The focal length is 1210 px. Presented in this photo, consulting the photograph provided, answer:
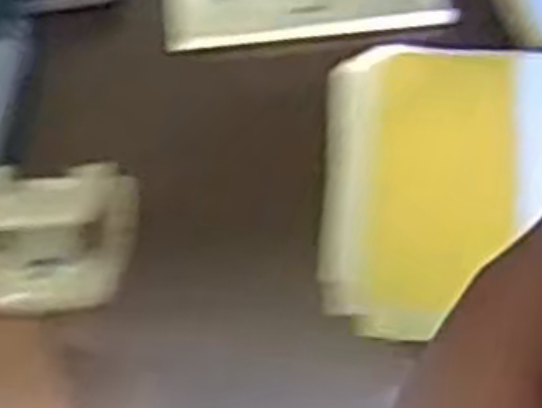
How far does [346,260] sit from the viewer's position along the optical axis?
85.6 centimetres

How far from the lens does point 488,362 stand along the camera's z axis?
0.427 meters

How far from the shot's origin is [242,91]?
0.933 meters

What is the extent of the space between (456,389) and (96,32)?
582 mm

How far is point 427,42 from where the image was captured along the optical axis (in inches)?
37.13

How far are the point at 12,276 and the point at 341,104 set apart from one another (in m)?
0.277

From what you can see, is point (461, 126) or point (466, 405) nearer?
point (466, 405)

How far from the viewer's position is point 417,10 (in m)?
0.953

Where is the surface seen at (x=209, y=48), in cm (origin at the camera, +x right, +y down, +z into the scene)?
(-4.8, -12.1, 94.3)

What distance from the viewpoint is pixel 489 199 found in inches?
34.35

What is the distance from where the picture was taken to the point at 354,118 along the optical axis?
0.918 meters

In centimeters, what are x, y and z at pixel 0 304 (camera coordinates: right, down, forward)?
(-18.5, 6.9, 84.1)

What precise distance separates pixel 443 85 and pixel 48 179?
30.6 cm

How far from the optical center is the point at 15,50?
3.022 feet

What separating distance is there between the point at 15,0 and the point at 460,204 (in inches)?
14.74

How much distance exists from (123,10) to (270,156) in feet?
0.543

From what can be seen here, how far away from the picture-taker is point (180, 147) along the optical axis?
0.916m

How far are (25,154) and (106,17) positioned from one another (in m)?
0.132

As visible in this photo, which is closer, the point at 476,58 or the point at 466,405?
the point at 466,405

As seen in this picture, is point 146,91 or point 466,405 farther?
point 146,91

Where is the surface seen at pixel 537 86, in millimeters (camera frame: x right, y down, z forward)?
(203, -89, 918)
